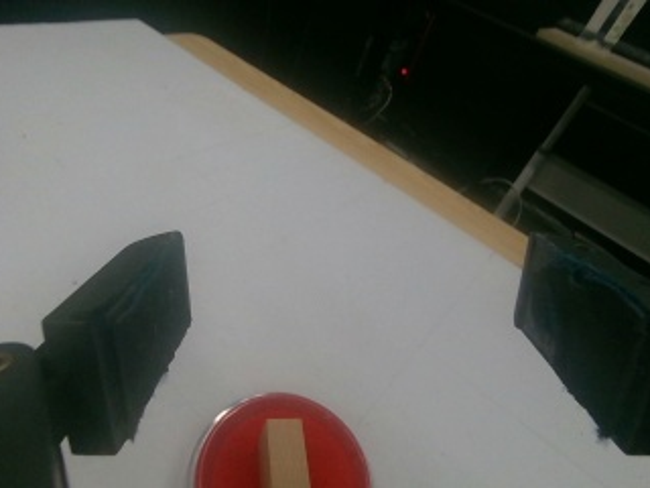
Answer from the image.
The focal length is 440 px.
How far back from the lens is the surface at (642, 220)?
The surface at (642, 220) appears at a camera distance of 144.7 cm.
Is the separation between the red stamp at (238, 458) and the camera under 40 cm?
yes
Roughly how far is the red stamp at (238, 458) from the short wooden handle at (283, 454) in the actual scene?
The estimated distance from the short wooden handle at (283, 454) to the red stamp at (238, 458) is 3.0 cm.
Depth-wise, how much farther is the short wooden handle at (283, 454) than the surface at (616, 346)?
The extra depth of the short wooden handle at (283, 454) over the surface at (616, 346) is 9.7 cm.
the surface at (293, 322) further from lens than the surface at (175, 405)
yes
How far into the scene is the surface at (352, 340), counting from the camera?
The image puts the surface at (352, 340) at a depth of 27.1 cm.
